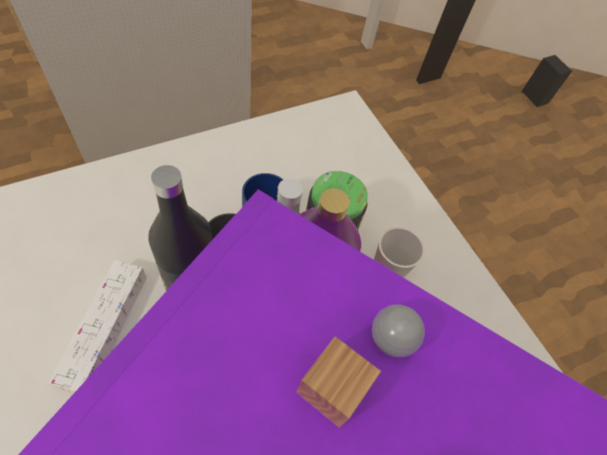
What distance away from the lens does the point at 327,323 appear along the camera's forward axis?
0.37 meters

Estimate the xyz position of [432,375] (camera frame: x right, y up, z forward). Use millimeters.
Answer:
(101, -116, 360)

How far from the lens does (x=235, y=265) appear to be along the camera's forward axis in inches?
15.41

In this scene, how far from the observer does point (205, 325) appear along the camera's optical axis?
1.185 ft

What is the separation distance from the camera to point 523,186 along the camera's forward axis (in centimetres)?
214.0

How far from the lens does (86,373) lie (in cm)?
60.8

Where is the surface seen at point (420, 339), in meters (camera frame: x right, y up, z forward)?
(0.086, -0.083, 0.341)

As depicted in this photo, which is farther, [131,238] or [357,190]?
[131,238]

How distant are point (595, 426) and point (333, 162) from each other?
2.077 feet

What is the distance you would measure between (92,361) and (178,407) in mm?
353

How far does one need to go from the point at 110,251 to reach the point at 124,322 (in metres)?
0.13

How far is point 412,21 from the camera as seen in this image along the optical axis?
265.5cm

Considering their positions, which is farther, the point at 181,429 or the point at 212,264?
the point at 212,264

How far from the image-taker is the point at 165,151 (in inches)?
34.11

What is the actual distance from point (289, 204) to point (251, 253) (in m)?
0.18

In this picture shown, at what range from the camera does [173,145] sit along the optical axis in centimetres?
87.6

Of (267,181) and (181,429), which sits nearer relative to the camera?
(181,429)
